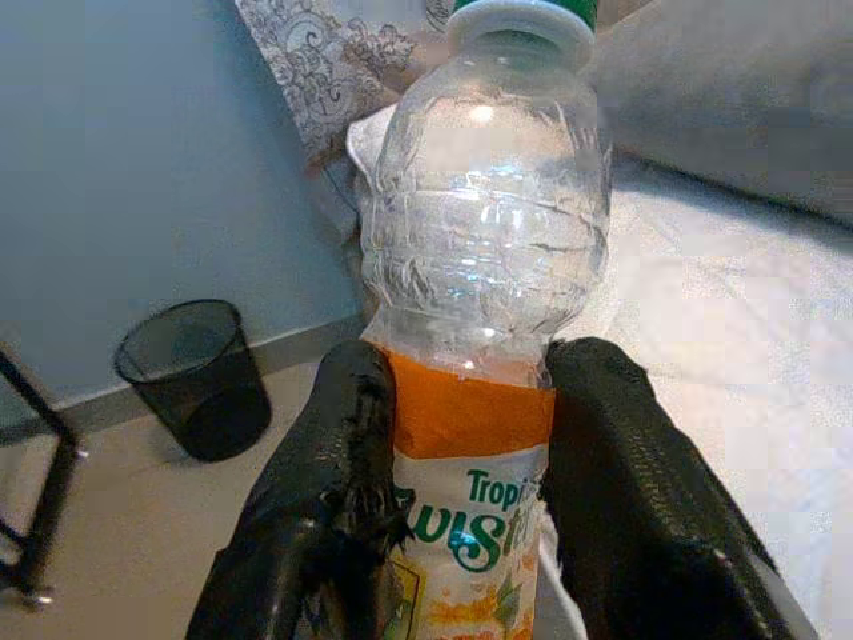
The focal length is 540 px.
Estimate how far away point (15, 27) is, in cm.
82.1
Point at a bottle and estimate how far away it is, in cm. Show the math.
Pixel: (484, 232)
Opposite edges: (372, 319), (569, 319)
Span in pixels = 569 - 372 = 197 px
True span ≈ 3.4 cm
Depth = focal length × true span / span in pixels = 540 × 3.4 / 197 = 9.3 cm
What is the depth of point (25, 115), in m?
0.871
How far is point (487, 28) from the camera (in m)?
0.088
